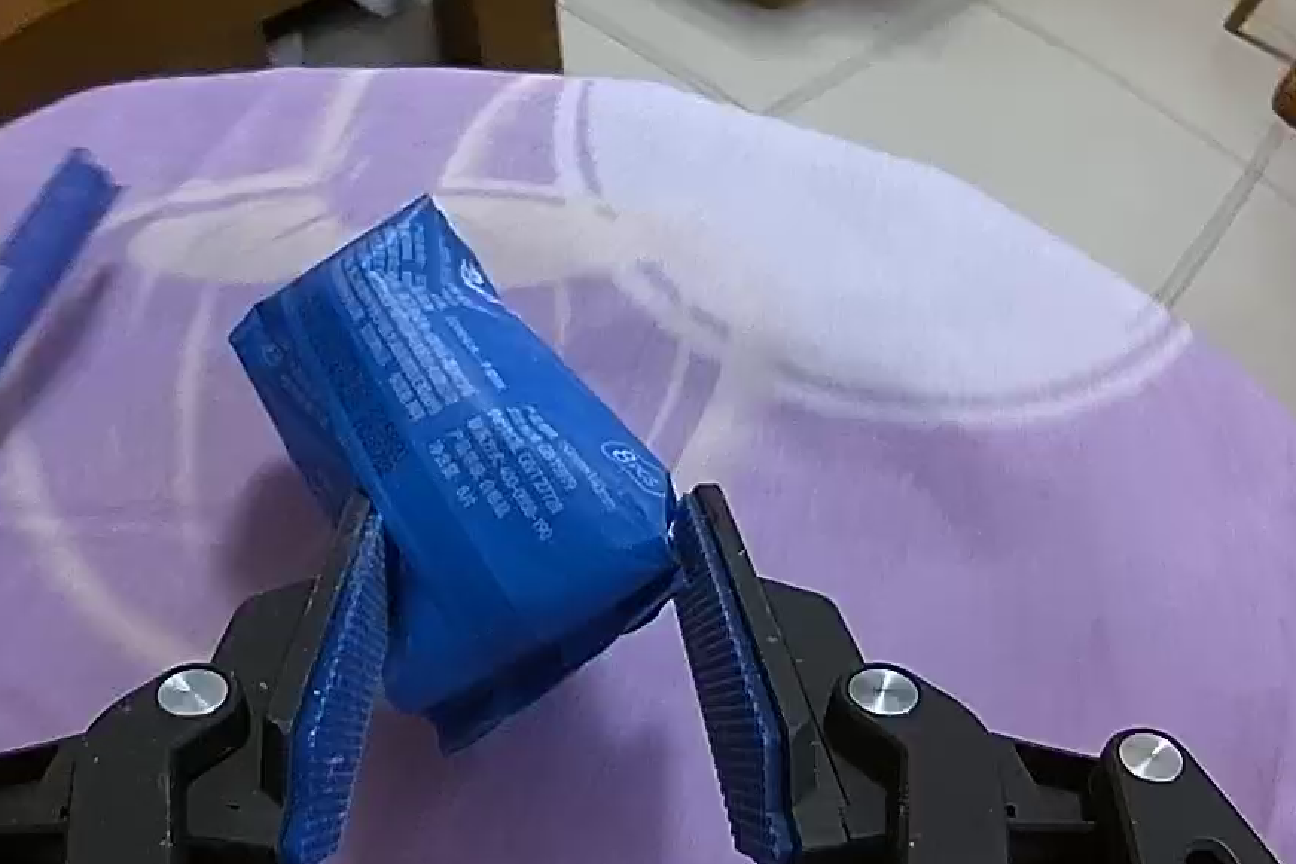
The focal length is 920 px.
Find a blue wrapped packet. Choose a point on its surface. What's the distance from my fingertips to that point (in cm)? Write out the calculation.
Where the fingertips would meet: at (531, 556), depth ≈ 12.9 cm
Blue wrapped packet: at (456, 439), depth ≈ 11.1 cm
Forward = object depth - fingertip depth = 11.1 - 12.9 = -1.8 cm
Right of the fingertips ≈ -0.9 cm
Down from the fingertips ≈ -2.0 cm
Total distance = sqrt(forward^2 + right^2 + down^2) = sqrt((-1.8)^2 + (-0.9)^2 + (-2.0)^2) = 2.8 cm
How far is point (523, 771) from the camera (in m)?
0.12
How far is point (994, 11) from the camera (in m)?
1.51
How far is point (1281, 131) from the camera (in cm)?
124.7
